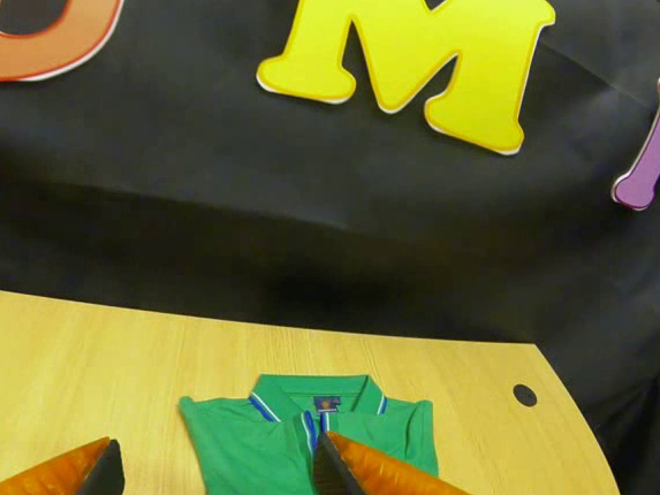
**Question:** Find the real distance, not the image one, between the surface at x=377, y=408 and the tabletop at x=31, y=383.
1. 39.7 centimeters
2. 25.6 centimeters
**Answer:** 1

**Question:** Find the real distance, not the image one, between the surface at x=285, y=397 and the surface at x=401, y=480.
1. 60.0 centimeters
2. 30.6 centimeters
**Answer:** 2

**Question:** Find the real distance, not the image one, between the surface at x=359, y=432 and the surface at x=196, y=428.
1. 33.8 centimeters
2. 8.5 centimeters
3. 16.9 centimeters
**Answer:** 3

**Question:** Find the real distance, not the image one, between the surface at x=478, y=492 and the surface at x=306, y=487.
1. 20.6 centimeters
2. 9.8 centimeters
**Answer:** 1

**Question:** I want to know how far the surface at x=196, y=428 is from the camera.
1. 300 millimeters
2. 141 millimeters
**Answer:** 1

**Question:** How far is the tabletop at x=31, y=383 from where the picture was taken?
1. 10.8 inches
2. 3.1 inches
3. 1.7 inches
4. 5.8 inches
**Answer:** 1

